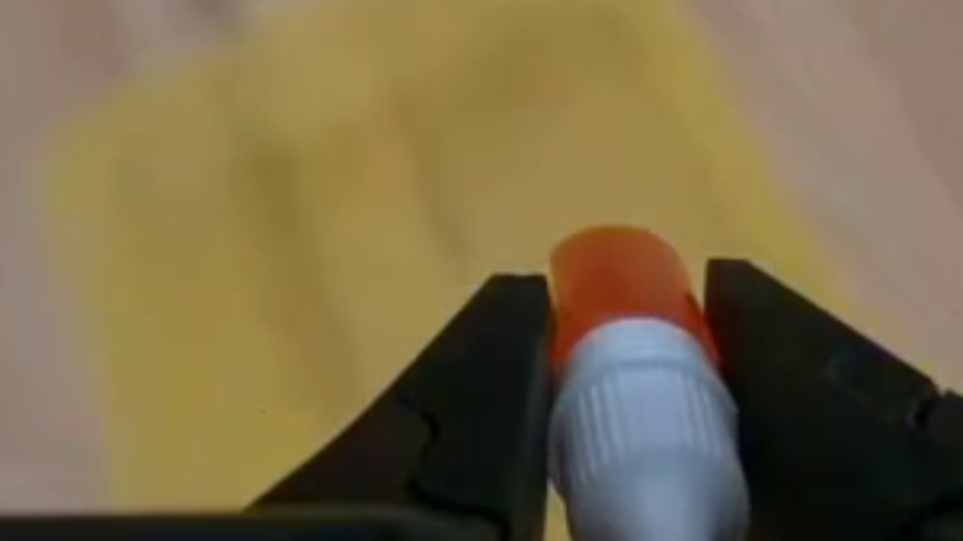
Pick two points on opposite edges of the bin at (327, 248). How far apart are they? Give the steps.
Actual span ≈ 23.7 cm
Edge pixels: (70, 298), (726, 79)
Span in the image = √((726 - 70)² + (298 - 79)²) = 692 px
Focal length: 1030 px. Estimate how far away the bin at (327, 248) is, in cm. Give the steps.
Depth = focal length · actual span / span in the image = 1030 · 23.7 / 692 = 35.3 cm
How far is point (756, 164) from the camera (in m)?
0.322
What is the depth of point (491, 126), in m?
0.346
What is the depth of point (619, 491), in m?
0.078
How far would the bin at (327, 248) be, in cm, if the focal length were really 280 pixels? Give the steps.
Depth = focal length · actual span / span in the image = 280 · 23.7 / 692 = 9.6 cm
